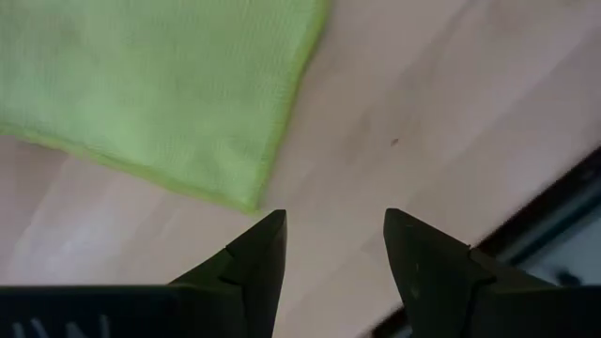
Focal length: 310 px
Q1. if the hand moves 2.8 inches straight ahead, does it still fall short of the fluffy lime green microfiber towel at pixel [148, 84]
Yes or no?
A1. No.

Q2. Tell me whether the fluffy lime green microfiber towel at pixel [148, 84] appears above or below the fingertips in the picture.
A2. Above.

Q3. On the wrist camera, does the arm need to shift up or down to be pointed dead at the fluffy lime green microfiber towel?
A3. up

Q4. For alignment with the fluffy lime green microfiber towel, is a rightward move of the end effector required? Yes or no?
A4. No.

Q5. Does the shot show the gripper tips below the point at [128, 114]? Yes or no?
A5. Yes.

